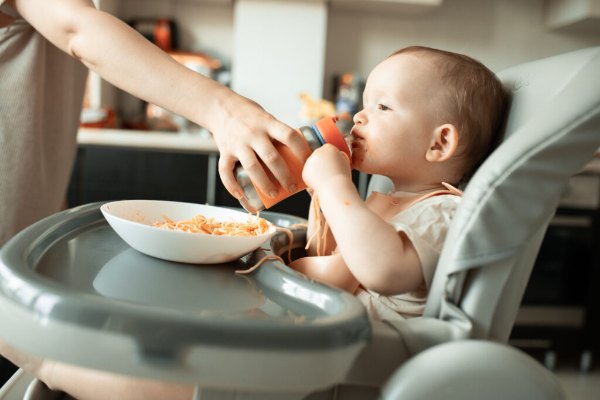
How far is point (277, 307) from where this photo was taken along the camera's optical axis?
555 mm

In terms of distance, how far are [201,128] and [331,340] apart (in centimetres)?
230

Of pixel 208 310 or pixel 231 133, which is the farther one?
pixel 231 133

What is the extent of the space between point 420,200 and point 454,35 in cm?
231

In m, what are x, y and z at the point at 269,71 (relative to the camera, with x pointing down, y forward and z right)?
(-0.67, 2.64, -0.16)

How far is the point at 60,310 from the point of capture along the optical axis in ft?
1.43

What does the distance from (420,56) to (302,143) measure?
0.30 meters

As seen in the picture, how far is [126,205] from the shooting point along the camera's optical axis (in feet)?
2.62

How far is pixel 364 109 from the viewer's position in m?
0.89

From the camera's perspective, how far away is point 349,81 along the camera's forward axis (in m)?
2.66

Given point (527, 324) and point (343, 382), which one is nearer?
point (343, 382)

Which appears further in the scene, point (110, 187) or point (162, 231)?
point (110, 187)

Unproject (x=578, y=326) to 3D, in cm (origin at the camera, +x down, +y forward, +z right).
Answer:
(55, 220, 121)

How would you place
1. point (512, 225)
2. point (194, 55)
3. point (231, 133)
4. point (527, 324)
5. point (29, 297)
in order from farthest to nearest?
point (194, 55), point (527, 324), point (231, 133), point (512, 225), point (29, 297)

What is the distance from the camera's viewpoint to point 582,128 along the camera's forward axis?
542 millimetres

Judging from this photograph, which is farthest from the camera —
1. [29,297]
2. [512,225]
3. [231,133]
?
[231,133]

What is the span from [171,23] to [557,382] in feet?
8.56

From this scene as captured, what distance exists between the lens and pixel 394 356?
1.73ft

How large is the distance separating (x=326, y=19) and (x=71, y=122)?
5.85ft

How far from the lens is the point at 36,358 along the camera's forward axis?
2.38 ft

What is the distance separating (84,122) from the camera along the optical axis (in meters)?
2.31

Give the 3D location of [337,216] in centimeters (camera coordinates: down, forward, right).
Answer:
(2, 66, 5)

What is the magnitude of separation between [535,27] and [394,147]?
2.48 metres
